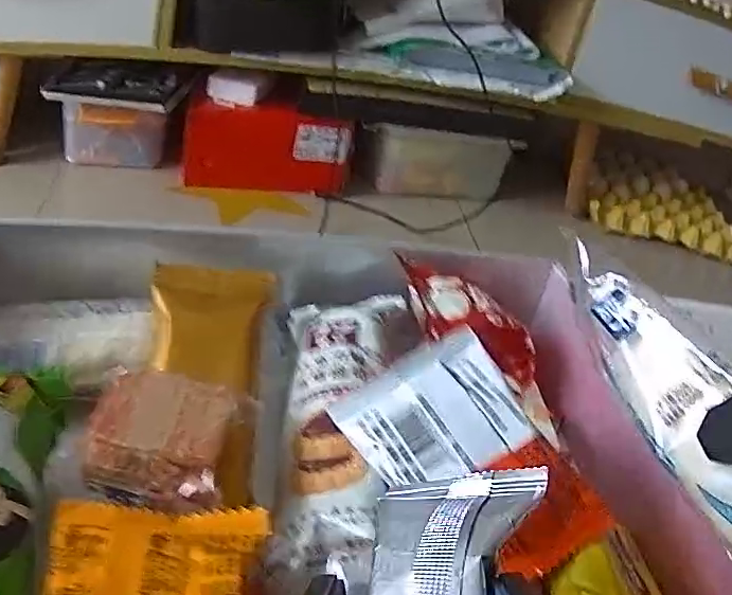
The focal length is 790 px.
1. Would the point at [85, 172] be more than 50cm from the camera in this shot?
yep
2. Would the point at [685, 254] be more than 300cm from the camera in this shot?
nope
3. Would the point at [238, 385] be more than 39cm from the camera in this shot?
nope
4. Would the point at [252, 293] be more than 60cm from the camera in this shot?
nope
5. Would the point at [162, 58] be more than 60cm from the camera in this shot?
yep
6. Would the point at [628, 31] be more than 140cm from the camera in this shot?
nope
